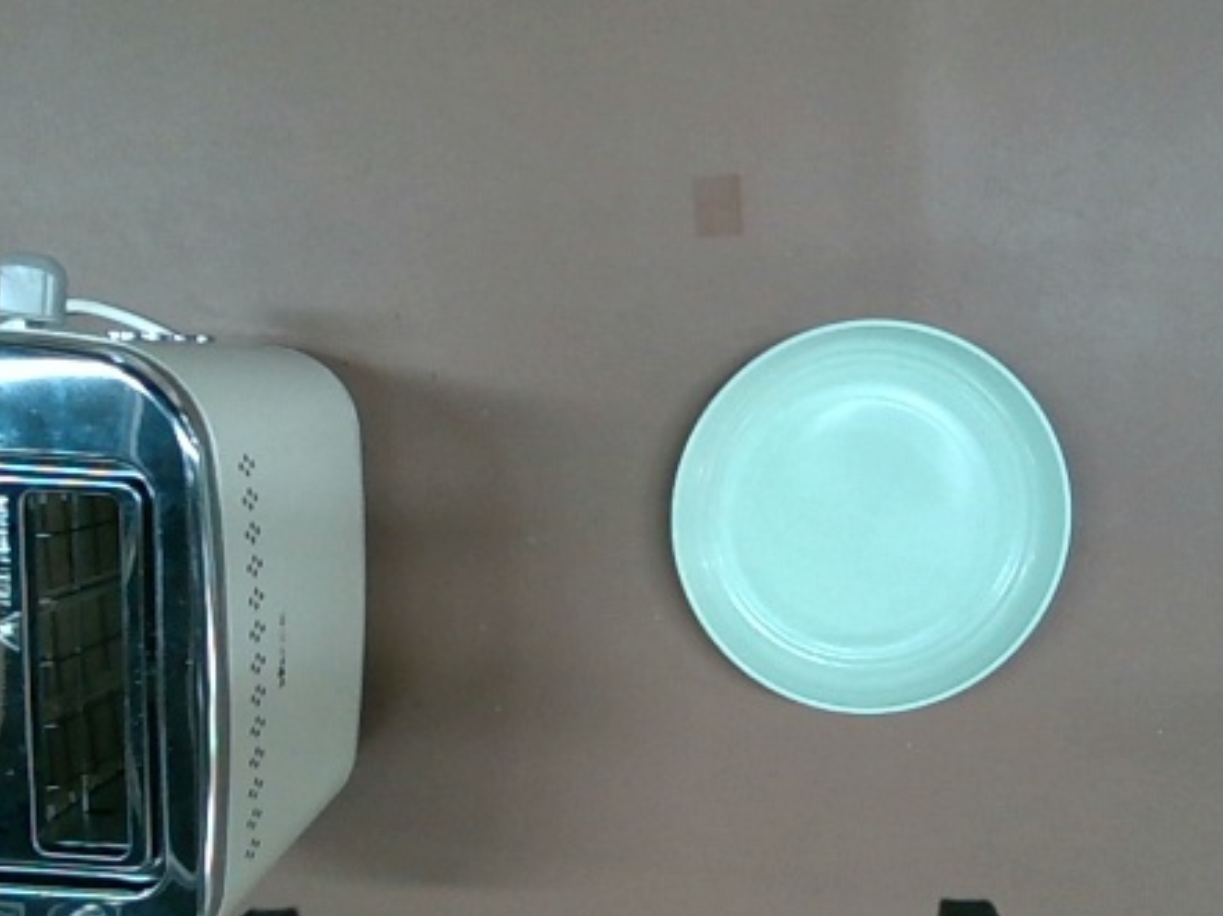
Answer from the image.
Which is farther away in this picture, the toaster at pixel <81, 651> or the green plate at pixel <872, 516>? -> The green plate.
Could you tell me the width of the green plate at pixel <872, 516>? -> 8.0 inches.
